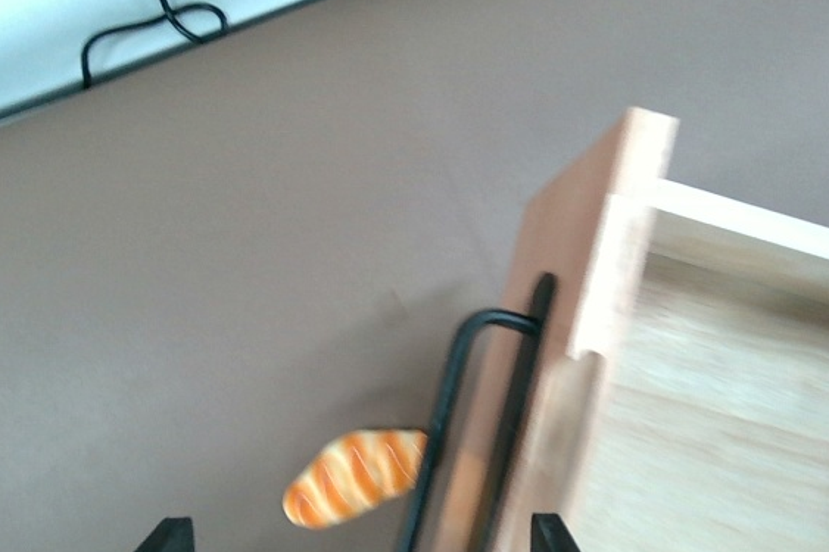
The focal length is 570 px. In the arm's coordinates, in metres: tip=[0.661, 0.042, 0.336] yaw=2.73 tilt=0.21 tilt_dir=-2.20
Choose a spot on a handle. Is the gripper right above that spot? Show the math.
Handle: pixel (435, 442)
Going straight down, the gripper lands at: (369, 389)
Offset right in the picture ≈ 0.031 m
Offset up in the picture ≈ -0.001 m
Picture right, in the arm's axes = (cos(yaw), sin(yaw)) = (cos(2.73), sin(2.73)) = (-0.916, 0.400)
Picture up, in the arm's axes = (-sin(yaw), cos(yaw)) = (-0.400, -0.916)
Move = offset right · picture right + offset up · picture up = 0.031 · (-0.916, 0.400) + (-0.001) · (-0.400, -0.916) = (-0.028, 0.013) m
Goal = tip + move = (0.661, 0.042) + (-0.028, 0.013) = (0.633, 0.055) m
Length of the move = √((-0.028)² + 0.013²) = 0.031 m
Lined up (within 0.02 m)? 0.031 ≥ 0.02, so no
